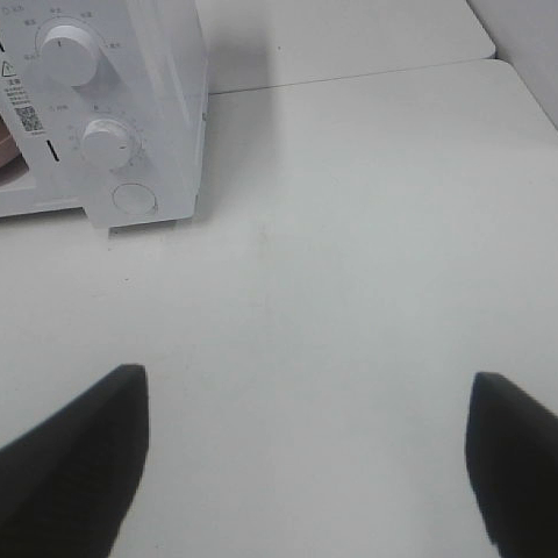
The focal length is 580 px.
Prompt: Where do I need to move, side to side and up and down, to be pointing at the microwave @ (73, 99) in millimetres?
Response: The in-plane displacement between the gripper axis and the microwave @ (73, 99) amounts to 167 mm left and 28 mm up.

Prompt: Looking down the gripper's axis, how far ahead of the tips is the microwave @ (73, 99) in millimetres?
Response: In the pointing direction, the distance still to close between the jaws and the microwave @ (73, 99) is 342 mm.

